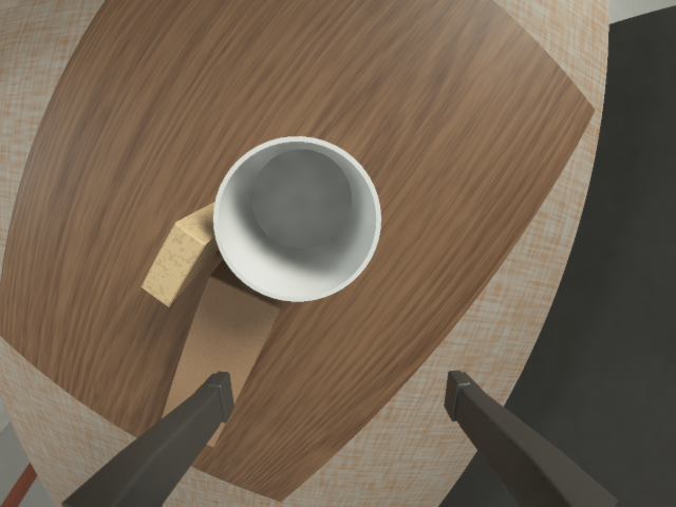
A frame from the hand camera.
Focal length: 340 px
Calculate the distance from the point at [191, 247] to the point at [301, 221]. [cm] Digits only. 9.7
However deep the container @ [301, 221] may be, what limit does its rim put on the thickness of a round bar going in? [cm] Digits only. 7.1
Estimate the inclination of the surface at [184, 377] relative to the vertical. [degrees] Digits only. 90
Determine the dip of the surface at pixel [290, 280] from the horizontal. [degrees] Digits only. 89
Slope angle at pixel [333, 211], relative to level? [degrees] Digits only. 0
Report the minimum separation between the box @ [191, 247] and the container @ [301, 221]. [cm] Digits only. 0.4
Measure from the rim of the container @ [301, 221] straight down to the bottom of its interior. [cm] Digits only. 8.0
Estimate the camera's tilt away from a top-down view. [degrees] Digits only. 17
